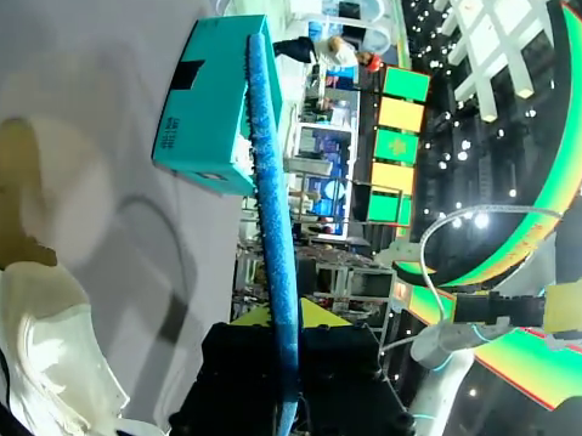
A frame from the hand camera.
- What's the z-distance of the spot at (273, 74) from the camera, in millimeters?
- About 549 mm.
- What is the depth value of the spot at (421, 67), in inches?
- About 244.2 in.
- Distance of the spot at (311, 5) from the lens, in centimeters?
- About 406.7 cm.
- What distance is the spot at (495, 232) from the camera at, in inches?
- About 153.5 in.
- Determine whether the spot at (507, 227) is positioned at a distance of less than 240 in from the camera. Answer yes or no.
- Yes.
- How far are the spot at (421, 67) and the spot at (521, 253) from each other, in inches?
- About 242.7 in.
